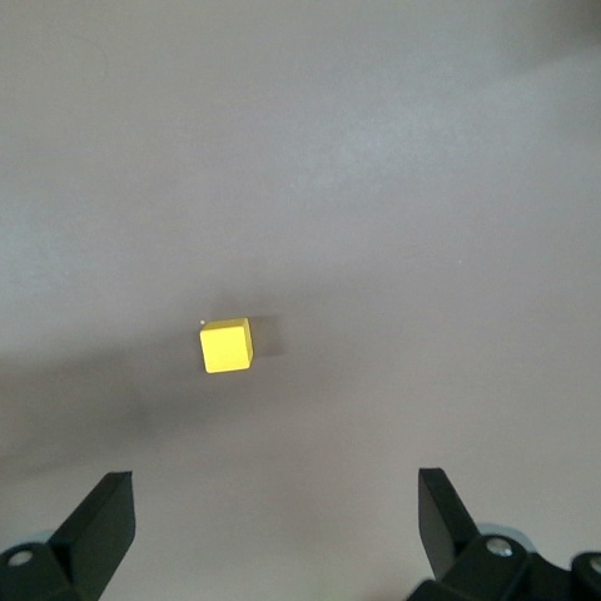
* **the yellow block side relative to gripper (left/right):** left
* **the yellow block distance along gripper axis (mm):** 367
